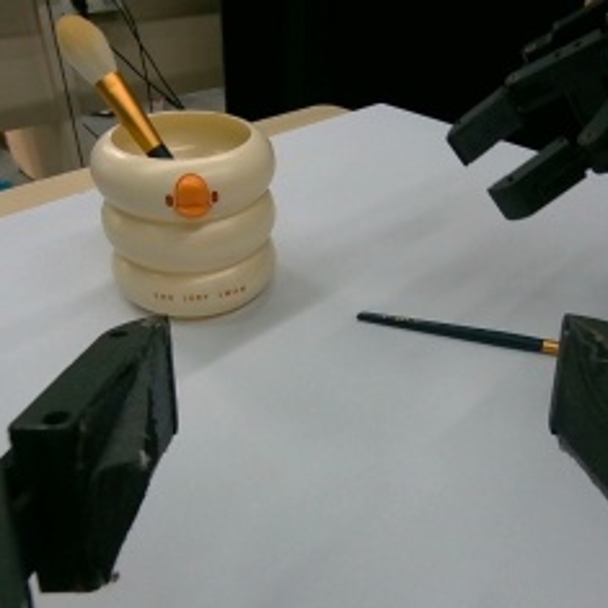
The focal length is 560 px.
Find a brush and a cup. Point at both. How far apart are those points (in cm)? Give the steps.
Brush: pixel (81, 42), depth ≈ 30.4 cm
Cup: pixel (190, 203), depth ≈ 28.5 cm
Difference in the image plane ≈ 11.2 cm
Depth difference = 30.4 − 28.5 = 1.9 cm
Distance = √(difference in the image plane² + depth difference²) = √(11.2² + 1.9²) = 11.4 cm
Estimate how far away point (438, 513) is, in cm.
23.9
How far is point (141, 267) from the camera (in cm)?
32.2
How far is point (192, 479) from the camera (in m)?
0.25
